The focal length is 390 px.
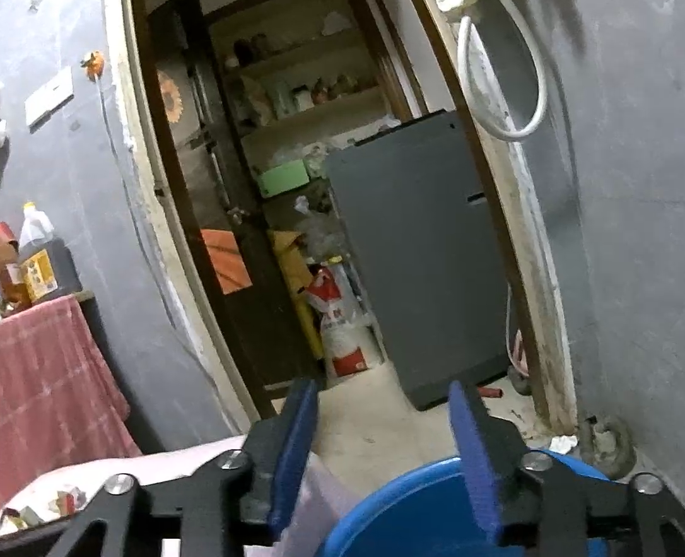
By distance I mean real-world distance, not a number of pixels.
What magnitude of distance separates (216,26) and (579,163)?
208.0 centimetres

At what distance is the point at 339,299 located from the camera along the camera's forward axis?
5.434ft

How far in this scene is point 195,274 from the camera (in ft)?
2.59

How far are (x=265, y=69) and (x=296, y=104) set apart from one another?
28.2 cm

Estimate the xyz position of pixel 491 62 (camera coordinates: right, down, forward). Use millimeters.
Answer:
(280, -425, 633)

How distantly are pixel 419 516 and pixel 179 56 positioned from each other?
1.85 meters

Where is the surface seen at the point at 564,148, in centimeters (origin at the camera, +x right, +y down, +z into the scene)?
(43.0, -26.0, 64.2)

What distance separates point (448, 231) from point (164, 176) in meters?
0.76

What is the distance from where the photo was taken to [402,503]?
332 mm

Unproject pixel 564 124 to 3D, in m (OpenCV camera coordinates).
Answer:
(0.416, -0.299, 0.611)

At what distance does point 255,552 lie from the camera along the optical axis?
0.707 feet

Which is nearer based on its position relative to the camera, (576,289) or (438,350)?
(576,289)

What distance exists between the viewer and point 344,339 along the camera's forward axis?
65.39 inches

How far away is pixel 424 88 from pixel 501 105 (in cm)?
103.9

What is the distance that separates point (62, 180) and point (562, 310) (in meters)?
1.16

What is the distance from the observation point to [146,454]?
807mm

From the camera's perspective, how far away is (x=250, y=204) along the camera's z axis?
5.137 ft

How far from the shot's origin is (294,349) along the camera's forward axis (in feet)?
5.32

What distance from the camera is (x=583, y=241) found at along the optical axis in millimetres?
687

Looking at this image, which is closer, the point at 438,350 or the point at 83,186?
the point at 83,186

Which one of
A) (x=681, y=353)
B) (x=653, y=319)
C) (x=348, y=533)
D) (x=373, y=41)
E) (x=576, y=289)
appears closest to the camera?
(x=348, y=533)

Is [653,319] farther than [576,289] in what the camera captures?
No

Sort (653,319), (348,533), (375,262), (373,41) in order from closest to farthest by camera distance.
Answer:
(348,533), (653,319), (375,262), (373,41)
